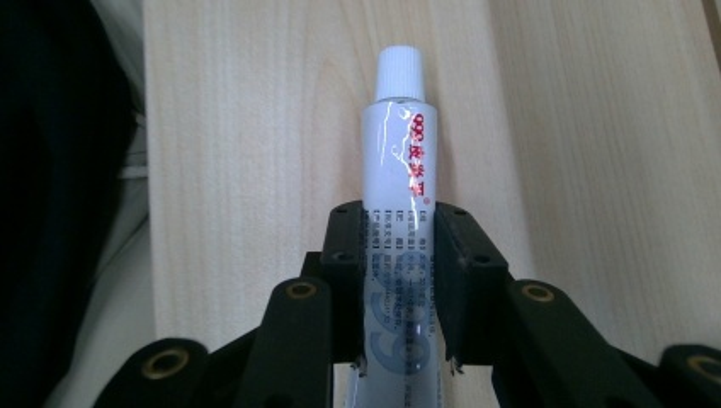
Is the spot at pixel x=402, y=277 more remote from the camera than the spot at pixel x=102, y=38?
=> Nope.
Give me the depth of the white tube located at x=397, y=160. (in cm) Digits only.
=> 9
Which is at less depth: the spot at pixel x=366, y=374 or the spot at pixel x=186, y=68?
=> spot at pixel x=366, y=374
